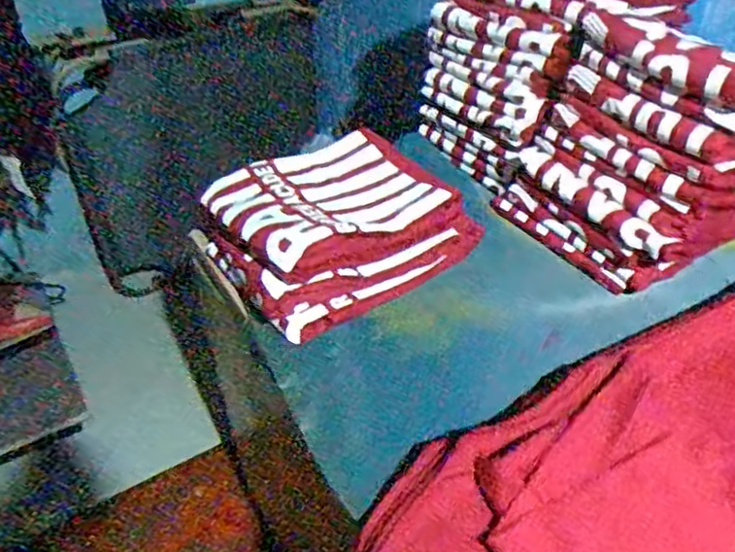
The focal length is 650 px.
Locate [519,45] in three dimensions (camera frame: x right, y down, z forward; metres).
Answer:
(0.179, -0.271, 0.754)

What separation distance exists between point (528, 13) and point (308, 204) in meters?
0.35

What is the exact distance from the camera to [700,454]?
0.51m

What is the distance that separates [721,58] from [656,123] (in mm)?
83

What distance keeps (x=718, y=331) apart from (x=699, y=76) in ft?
0.79

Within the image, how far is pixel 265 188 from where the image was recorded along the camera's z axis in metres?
0.74

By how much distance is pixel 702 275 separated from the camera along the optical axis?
2.414 ft

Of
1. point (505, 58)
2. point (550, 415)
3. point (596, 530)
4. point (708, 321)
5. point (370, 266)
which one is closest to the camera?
point (596, 530)

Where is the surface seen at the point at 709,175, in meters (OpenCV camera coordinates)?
(0.331, -0.097, 0.612)

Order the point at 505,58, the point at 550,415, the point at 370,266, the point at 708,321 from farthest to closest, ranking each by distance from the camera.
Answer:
the point at 505,58 > the point at 370,266 > the point at 708,321 > the point at 550,415

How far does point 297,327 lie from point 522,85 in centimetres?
39.7

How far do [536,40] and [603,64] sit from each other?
0.297 feet

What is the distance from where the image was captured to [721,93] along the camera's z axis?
575mm

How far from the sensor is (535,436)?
0.51m

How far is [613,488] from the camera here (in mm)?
492

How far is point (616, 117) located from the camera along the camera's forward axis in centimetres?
68.1

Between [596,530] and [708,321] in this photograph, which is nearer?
[596,530]

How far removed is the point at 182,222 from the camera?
28.61 inches

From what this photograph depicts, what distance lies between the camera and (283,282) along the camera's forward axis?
640 millimetres

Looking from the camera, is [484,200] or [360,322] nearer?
[360,322]

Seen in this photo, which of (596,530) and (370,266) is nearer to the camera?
(596,530)

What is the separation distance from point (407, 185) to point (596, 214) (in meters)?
0.22

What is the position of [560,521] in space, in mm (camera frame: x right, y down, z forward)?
(143, 181, 472)
